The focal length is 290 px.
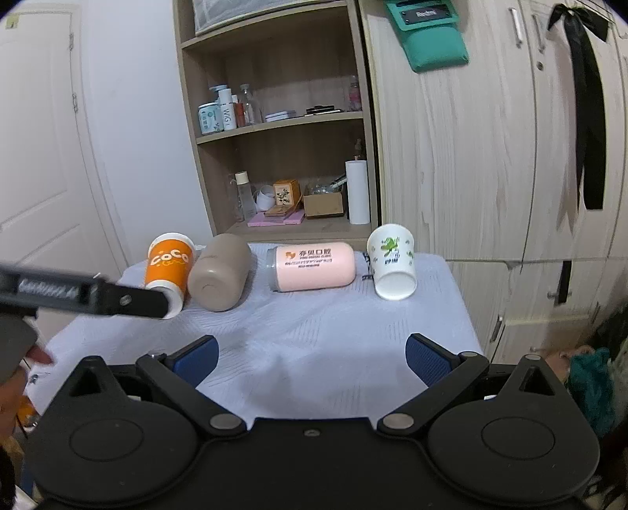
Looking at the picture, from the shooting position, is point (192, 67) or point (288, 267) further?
point (192, 67)

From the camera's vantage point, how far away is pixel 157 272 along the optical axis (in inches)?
14.62

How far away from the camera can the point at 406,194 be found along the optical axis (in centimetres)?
62.0

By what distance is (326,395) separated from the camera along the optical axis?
0.803ft

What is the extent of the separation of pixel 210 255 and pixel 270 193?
68.4 centimetres

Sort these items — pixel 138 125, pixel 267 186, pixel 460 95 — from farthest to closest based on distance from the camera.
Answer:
pixel 138 125
pixel 267 186
pixel 460 95

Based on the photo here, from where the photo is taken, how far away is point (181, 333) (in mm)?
343

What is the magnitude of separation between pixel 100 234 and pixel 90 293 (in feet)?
4.937

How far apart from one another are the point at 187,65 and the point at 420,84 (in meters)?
0.620

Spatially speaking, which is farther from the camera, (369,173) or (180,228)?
(180,228)

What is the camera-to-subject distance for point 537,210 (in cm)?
54.8

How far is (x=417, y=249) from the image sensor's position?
679mm

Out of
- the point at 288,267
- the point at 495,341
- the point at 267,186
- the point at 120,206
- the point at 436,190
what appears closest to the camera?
the point at 288,267

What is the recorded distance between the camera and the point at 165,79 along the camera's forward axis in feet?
3.066

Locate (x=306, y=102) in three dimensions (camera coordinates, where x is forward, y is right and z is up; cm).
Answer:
(85.0, -1.1, 55.6)

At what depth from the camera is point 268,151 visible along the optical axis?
37.67 inches

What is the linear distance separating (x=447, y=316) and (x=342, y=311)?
127 mm

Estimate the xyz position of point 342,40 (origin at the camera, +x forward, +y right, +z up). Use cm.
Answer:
(71.0, 10.3, 73.4)

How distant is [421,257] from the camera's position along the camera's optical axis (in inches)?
17.38

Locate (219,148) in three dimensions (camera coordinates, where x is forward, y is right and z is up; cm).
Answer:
(83.6, -28.3, 38.7)

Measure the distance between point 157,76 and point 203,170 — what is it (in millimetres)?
678

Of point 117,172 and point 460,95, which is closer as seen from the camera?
point 460,95

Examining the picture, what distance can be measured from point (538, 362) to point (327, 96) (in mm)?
962
